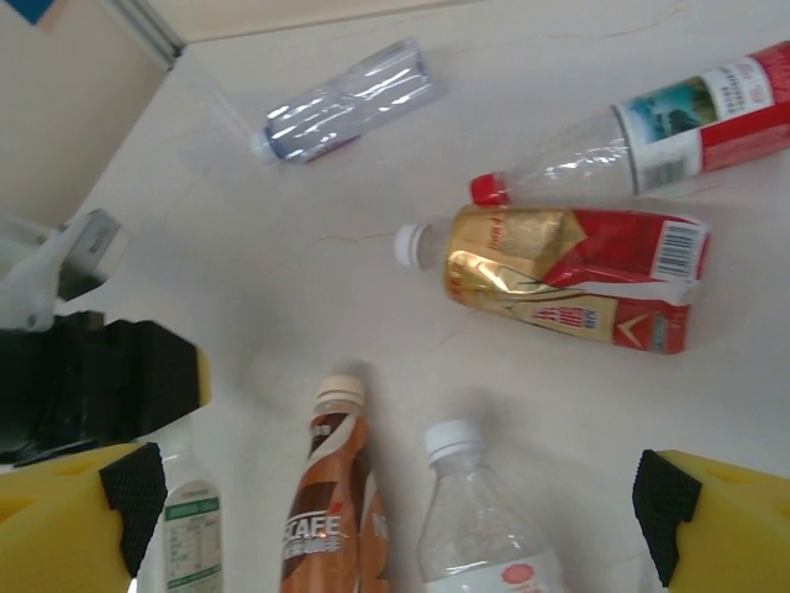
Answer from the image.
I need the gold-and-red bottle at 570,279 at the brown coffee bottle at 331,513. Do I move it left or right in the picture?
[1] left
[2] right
1
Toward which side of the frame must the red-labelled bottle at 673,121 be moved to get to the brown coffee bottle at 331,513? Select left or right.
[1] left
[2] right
1
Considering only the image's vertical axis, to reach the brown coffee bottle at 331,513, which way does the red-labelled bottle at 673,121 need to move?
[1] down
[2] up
1
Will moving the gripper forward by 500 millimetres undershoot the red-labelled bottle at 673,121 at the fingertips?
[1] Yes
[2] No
2
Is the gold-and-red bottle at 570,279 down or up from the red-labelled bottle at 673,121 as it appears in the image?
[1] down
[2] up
1
